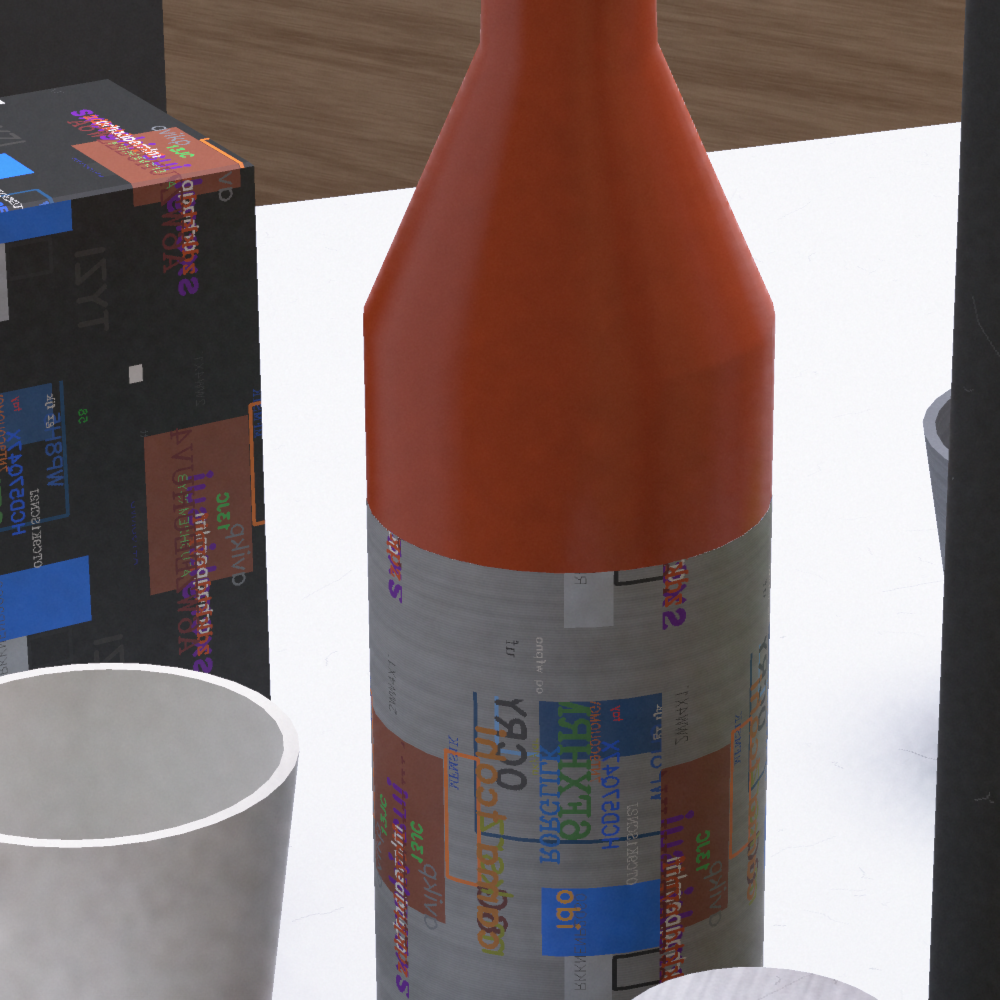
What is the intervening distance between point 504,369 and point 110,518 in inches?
6.43

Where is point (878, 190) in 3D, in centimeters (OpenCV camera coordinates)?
(12.8, -10.5, 141.8)

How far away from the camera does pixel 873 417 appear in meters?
1.23

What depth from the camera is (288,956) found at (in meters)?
0.93

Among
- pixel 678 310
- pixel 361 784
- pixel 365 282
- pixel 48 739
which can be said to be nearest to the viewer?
pixel 678 310

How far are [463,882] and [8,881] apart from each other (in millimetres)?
85

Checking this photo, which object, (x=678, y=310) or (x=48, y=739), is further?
(x=48, y=739)

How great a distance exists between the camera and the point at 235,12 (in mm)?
3760

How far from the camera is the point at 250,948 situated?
80.5 cm

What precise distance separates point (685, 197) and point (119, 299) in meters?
0.16

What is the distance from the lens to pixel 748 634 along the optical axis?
777 millimetres

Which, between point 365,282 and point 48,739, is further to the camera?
point 365,282

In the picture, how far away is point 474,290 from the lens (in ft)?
2.43

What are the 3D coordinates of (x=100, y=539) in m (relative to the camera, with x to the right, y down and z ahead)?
(-0.084, 0.008, 0.878)

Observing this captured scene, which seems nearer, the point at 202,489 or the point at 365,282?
the point at 202,489

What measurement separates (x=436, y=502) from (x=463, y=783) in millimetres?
55

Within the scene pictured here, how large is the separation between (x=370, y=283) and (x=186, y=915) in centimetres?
56.9

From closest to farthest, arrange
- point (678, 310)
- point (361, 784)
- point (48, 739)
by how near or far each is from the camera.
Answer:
point (678, 310) → point (48, 739) → point (361, 784)

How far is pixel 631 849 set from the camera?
774 millimetres

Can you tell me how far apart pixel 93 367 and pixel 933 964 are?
0.788 feet

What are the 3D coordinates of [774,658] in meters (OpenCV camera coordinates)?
(0.070, 0.041, 1.074)

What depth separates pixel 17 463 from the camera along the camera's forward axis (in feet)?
2.83

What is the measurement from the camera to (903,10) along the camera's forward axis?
340.5 centimetres
